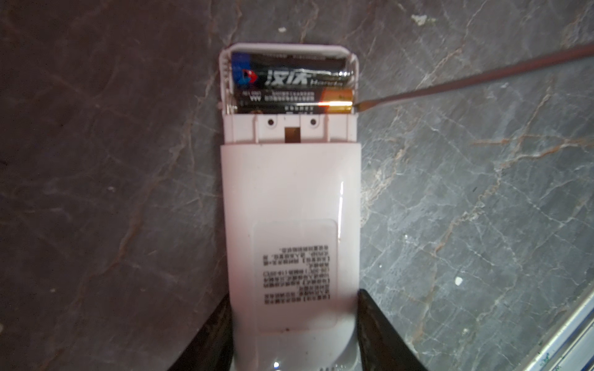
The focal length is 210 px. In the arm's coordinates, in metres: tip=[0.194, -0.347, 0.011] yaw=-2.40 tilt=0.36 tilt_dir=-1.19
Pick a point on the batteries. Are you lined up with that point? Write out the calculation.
Batteries: at (289, 87)
Going straight down, the gripper lands at: (292, 305)
Gap right in the image ~ -0.002 m
Gap up in the image ~ 0.087 m
Image right, in the arm's axes = (cos(yaw), sin(yaw)) = (cos(-2.40), sin(-2.40)) = (-0.737, -0.675)
Image up, in the arm's axes = (-sin(yaw), cos(yaw)) = (0.675, -0.737)
Move = gap right * image right + gap up * image up = -0.002 * (-0.737, -0.675) + 0.087 * (0.675, -0.737) = (0.060, -0.063) m
New position = tip + move = (0.194, -0.347) + (0.060, -0.063) = (0.254, -0.410) m
Length of the move = sqrt(0.060**2 + (-0.063)**2) = 0.087 m
Lined up (within 0.02 m)? 0.087 >= 0.02, so no
